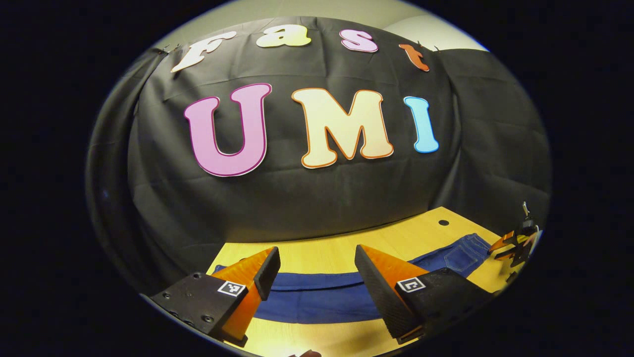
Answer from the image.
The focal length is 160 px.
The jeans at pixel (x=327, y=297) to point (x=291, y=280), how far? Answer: 12.5cm.
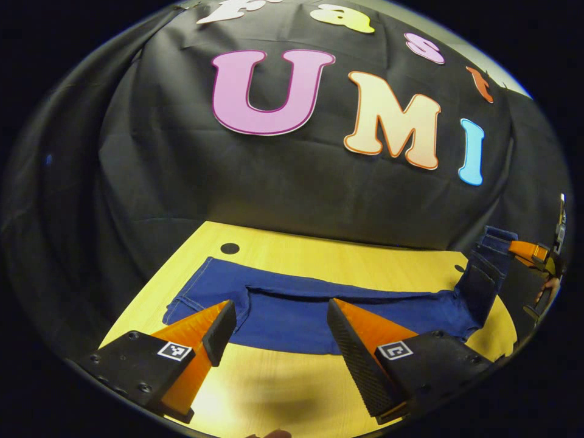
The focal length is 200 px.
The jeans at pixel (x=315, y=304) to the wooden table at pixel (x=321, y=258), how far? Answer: 18.5cm.
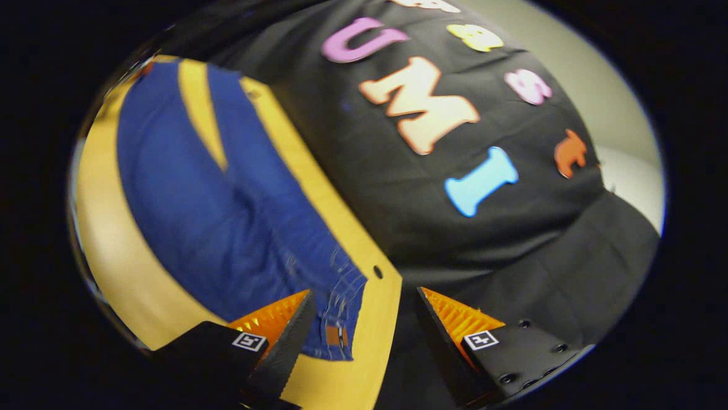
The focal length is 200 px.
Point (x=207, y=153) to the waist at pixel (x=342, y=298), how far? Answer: 47.6cm.
